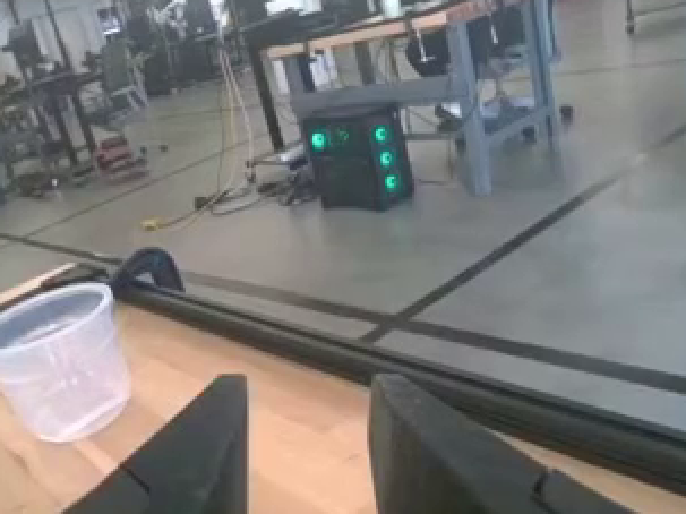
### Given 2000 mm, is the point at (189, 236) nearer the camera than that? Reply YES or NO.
NO

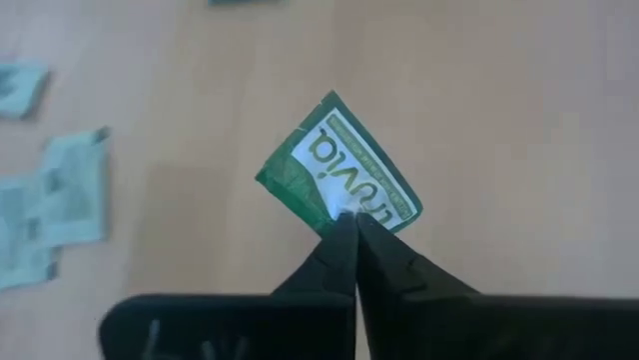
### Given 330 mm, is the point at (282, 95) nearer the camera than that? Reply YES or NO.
YES

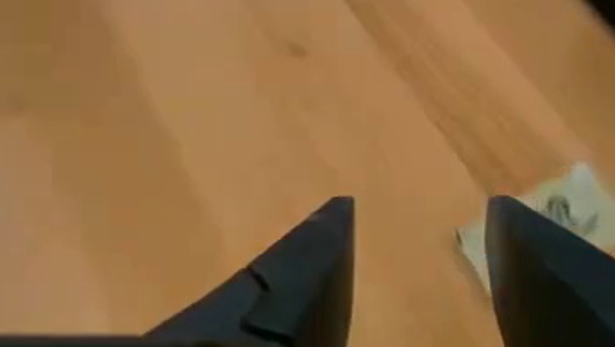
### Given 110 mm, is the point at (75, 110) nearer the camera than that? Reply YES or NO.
NO

